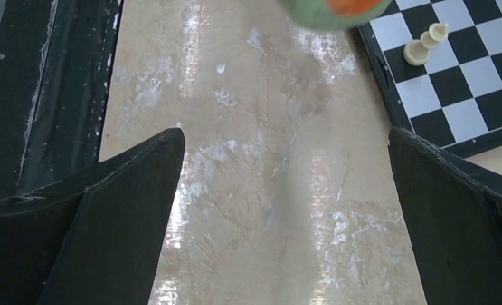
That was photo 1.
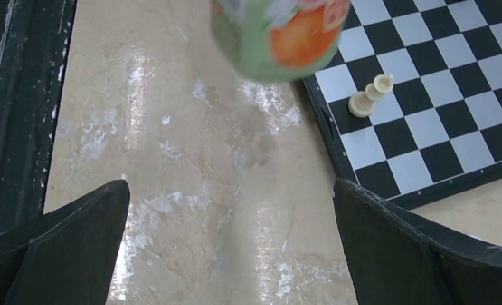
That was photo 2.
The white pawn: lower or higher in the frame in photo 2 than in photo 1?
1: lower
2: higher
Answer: 1
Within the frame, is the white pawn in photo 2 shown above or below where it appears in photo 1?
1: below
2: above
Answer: 1
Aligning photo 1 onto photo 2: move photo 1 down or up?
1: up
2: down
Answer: 2
